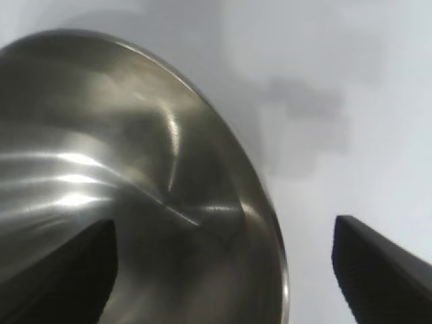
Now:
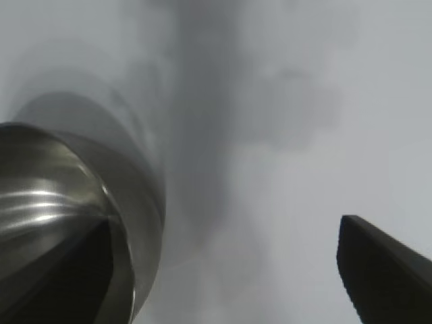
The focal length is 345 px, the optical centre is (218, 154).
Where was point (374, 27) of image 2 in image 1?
out of view
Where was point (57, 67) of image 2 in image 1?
out of view
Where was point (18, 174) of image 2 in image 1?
[51, 128]
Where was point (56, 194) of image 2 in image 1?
[99, 165]
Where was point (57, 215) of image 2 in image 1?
[96, 196]
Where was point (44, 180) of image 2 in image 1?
[86, 142]
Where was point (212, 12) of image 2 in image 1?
out of view
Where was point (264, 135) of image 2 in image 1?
out of view
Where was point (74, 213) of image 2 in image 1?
[122, 196]
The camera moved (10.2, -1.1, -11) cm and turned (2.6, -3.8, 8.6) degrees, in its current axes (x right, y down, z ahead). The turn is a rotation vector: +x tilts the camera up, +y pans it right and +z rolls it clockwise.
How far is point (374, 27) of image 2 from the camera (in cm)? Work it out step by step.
Match in image 1: out of view, so can't triangulate
Depth: about 25.8 cm
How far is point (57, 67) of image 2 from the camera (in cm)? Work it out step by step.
Match in image 1: out of view, so can't triangulate
Depth: about 37.1 cm
